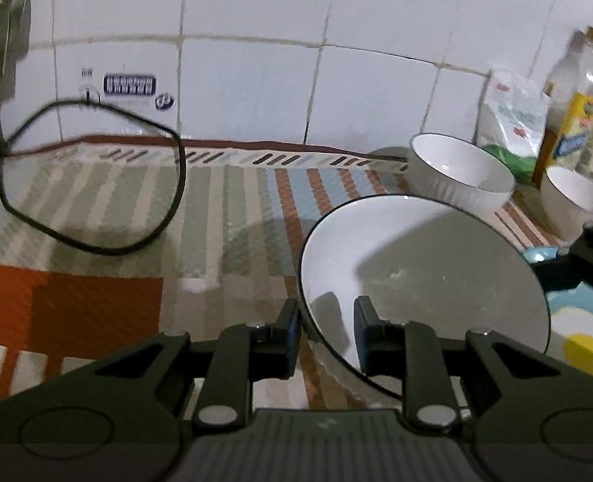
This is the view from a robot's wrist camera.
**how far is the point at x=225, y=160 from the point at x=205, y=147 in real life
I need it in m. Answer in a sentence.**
The distance separating the point at x=205, y=147 and the point at x=225, y=160 is roughly 0.034 metres.

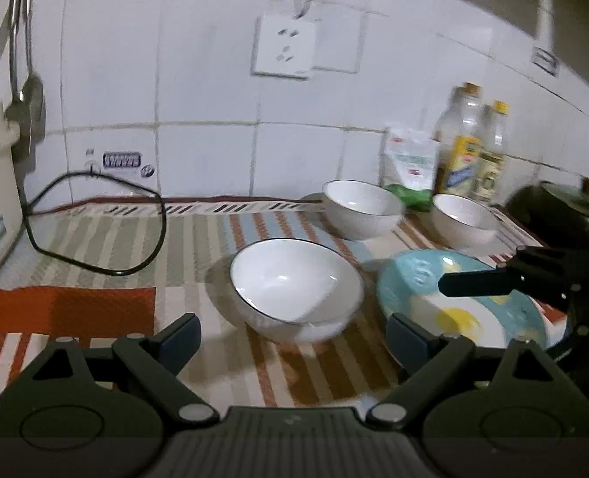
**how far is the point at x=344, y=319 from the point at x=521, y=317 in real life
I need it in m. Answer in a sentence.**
The distance separating the point at x=521, y=317 and the point at x=344, y=319 is roughly 0.216 metres.

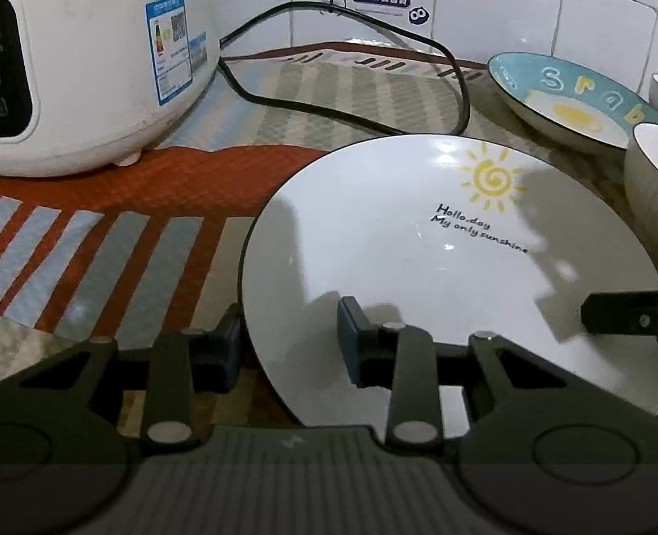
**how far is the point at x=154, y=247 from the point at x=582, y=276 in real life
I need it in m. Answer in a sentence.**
The distance separating the point at x=582, y=276 and the point at x=154, y=247 is roughly 0.221 metres.

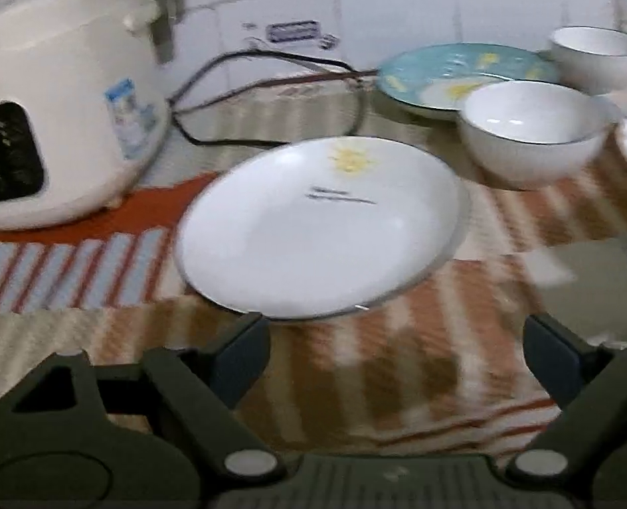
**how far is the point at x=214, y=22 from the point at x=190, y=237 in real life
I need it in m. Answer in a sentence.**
The distance separating the point at x=190, y=237 and the point at x=214, y=22 is roughly 0.351 metres.

